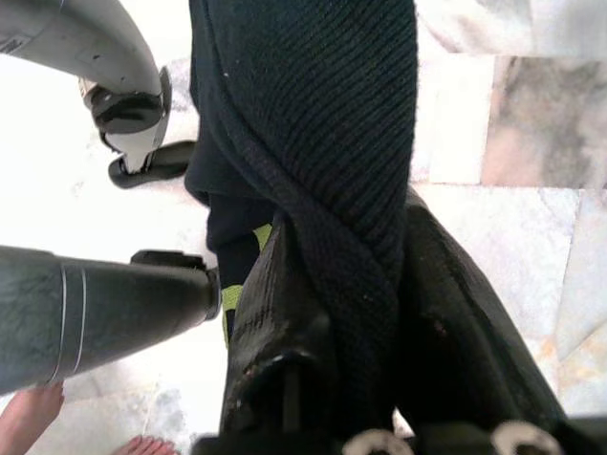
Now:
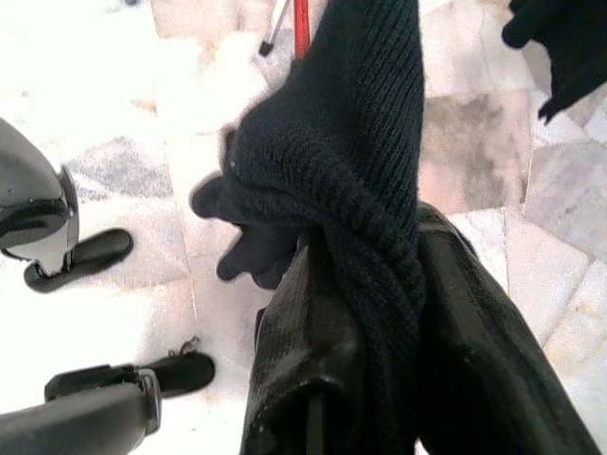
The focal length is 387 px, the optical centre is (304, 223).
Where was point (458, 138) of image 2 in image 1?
[551, 107]
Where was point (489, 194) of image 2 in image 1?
[571, 173]
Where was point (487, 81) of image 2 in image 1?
[603, 47]
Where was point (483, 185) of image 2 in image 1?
[566, 163]
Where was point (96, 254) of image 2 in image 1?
[172, 161]
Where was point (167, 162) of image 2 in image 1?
hidden
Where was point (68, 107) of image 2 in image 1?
[162, 16]
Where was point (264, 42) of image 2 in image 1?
out of view
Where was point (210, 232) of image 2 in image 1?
hidden
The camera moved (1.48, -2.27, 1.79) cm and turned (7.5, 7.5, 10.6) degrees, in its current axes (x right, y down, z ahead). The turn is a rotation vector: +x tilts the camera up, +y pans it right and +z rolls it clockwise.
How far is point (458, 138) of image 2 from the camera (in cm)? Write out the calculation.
In image 1: (551, 107)
Lens distortion: small
Without the rotation = (551, 107) rotated by (-7.5, -7.5, -10.6) degrees = (460, 132)
Shift in y = 132 - 138 = -6 px, too small to triangulate
Depth by eye ~ 92.4 cm
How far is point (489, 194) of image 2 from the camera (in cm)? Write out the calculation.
In image 1: (571, 173)
Lens distortion: small
Without the rotation = (571, 173) rotated by (-7.5, -7.5, -10.6) degrees = (491, 186)
Shift in y = 186 - 194 = -8 px, too small to triangulate
Depth by eye ~ 89.2 cm
